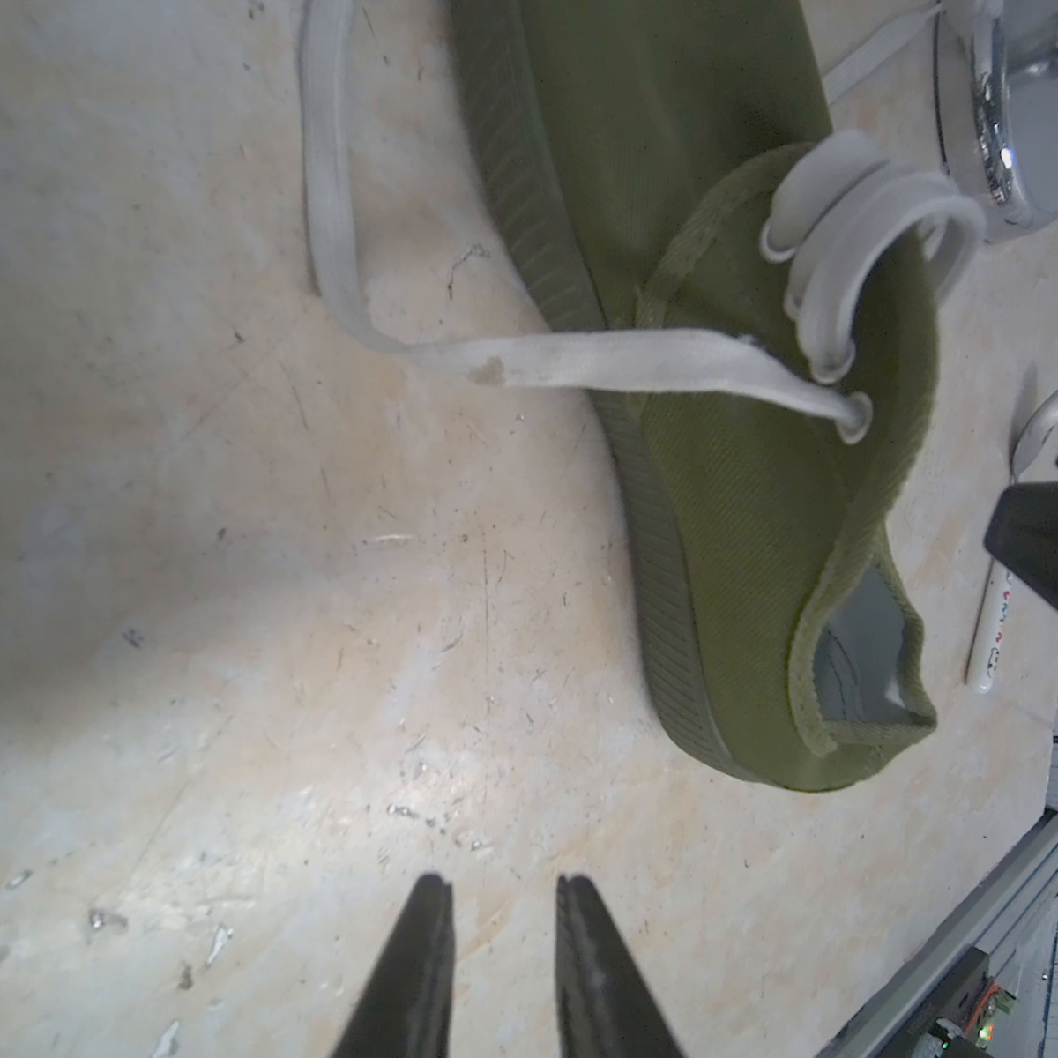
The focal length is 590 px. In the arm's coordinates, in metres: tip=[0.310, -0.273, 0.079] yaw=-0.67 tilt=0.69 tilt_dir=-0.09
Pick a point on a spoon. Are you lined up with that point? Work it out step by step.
Spoon: at (1034, 435)
Going straight down, the gripper lands at: (340, 751)
Error right in the picture ≈ 0.432 m
Error up in the picture ≈ 0.091 m
Picture right, in the arm's axes = (cos(yaw), sin(yaw)) = (cos(-0.67), sin(-0.67)) = (0.784, -0.621)
Picture up, in the arm's axes = (-sin(yaw), cos(yaw)) = (0.621, 0.784)
Move = error right × picture right + error up × picture up = 0.432 × (0.784, -0.621) + 0.091 × (0.621, 0.784) = (0.395, -0.197) m
New position = tip + move = (0.310, -0.273) + (0.395, -0.197) = (0.705, -0.470) m
Distance to move = √(0.395² + (-0.197)²) = 0.441 m
Lined up (within 0.02 m)? 0.441 ≥ 0.02, so no
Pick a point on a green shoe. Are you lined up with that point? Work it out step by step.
Green shoe: at (675, 211)
Going straight down, the gripper lands at: (340, 751)
Error right in the picture ≈ 0.059 m
Error up in the picture ≈ 0.116 m
Picture right, in the arm's axes = (cos(yaw), sin(yaw)) = (cos(-0.67), sin(-0.67)) = (0.784, -0.621)
Picture up, in the arm's axes = (-sin(yaw), cos(yaw)) = (0.621, 0.784)
Move = error right × picture right + error up × picture up = 0.059 × (0.784, -0.621) + 0.116 × (0.621, 0.784) = (0.118, 0.054) m
New position = tip + move = (0.310, -0.273) + (0.118, 0.054) = (0.428, -0.219) m
Distance to move = √(0.118² + 0.054²) = 0.130 m
Lined up (within 0.02 m)? 0.130 ≥ 0.02, so no
